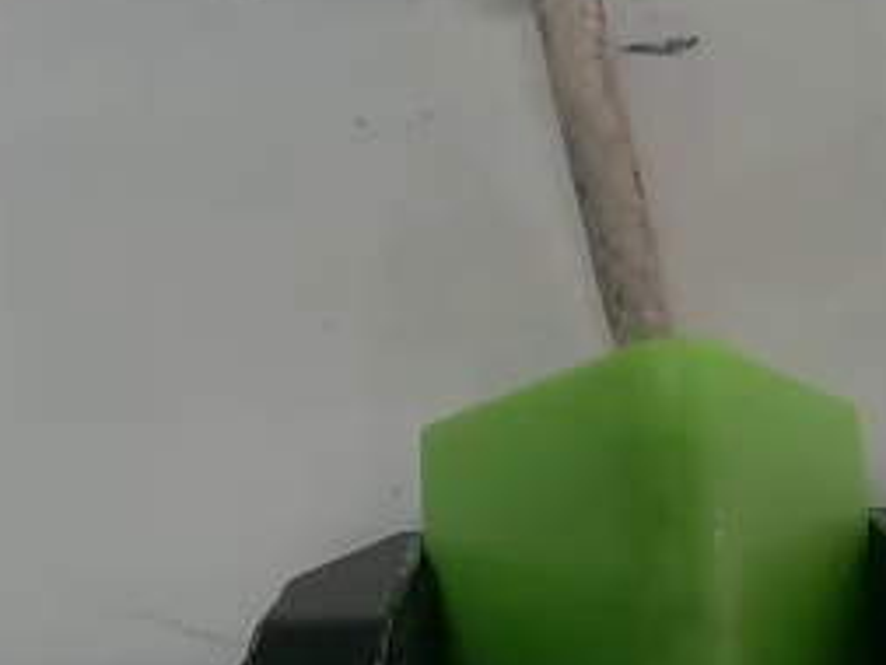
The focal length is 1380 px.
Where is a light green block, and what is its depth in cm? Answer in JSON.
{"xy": [642, 582], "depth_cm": 8.0}
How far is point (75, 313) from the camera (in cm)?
10.6
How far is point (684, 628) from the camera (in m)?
0.079
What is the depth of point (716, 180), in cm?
10.6
